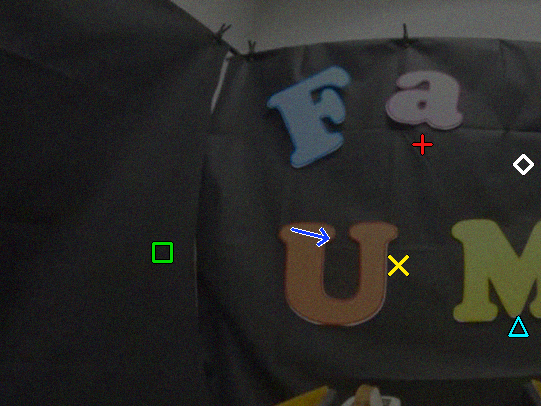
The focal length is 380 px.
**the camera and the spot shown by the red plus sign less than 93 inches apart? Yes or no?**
yes

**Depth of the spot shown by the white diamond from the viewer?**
Looks like 34.5 inches.

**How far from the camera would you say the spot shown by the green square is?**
39.4 inches.

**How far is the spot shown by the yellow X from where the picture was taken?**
About 35.5 inches.

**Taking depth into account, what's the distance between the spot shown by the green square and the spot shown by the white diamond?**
~41.0 inches

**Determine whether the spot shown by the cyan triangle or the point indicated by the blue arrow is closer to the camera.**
I'd say the spot shown by the cyan triangle.

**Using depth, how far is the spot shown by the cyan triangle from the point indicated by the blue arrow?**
I get 22.5 inches.

